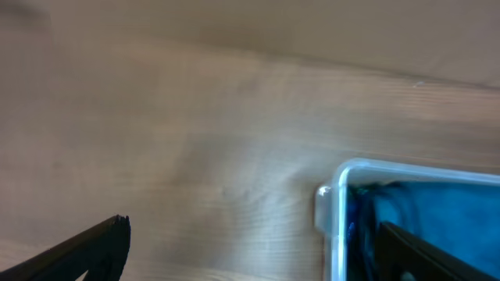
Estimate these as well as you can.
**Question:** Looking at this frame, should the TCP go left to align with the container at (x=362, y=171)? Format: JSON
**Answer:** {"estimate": false}

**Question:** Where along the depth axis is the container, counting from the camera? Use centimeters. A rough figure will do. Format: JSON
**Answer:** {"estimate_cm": 30}

